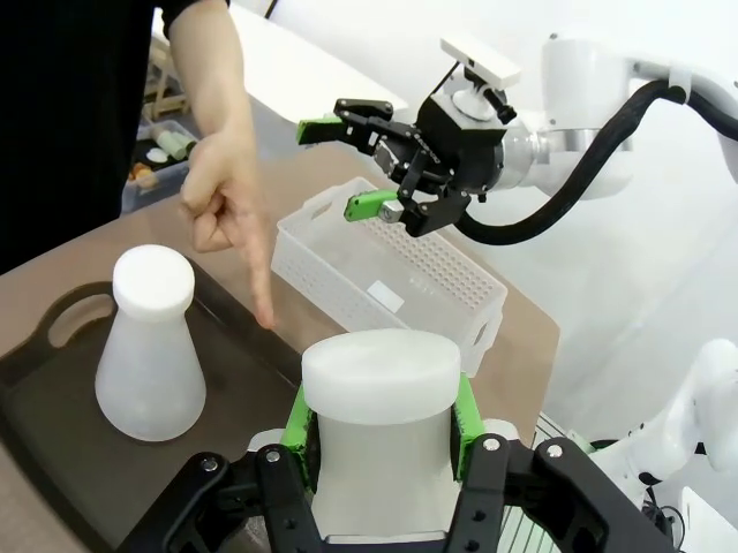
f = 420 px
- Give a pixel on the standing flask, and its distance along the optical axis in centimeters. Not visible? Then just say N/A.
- [151, 347], 24.7 centimetres
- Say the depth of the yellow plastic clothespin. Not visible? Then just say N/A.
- N/A
